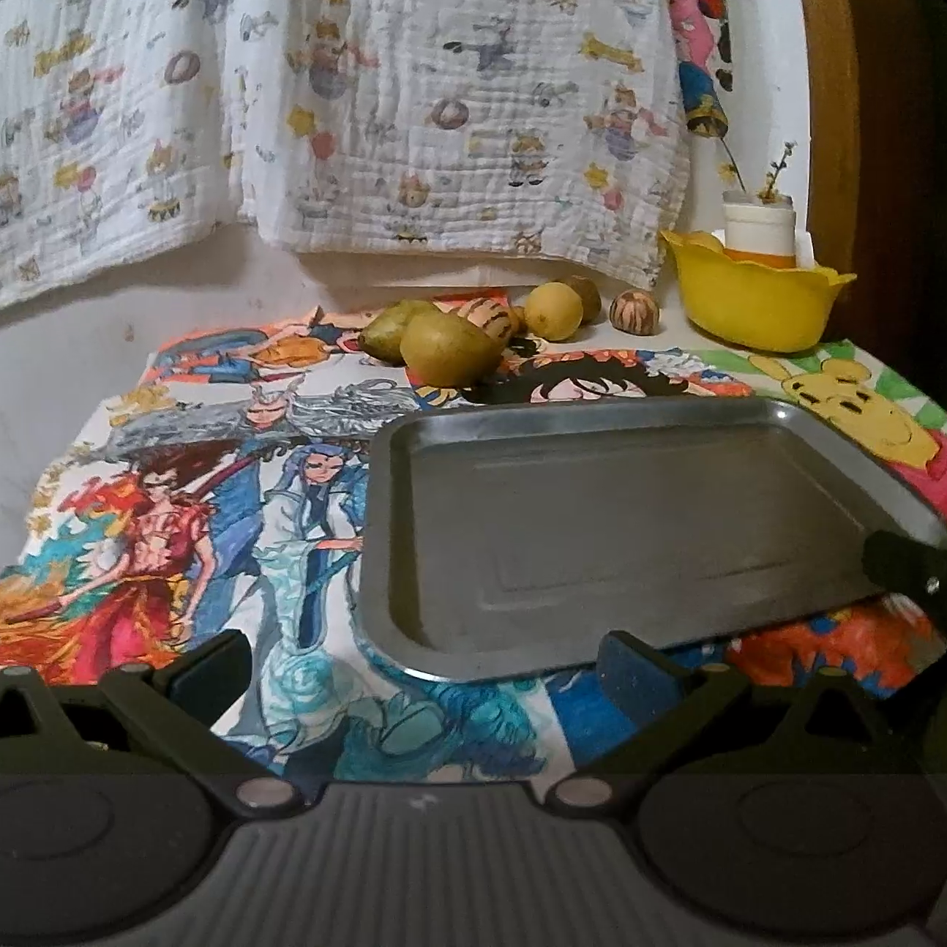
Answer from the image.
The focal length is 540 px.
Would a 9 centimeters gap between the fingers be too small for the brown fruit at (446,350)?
no
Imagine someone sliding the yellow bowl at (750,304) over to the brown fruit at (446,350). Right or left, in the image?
left
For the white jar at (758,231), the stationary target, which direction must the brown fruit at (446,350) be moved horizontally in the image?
right
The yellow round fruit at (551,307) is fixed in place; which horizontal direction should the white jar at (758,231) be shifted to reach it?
left
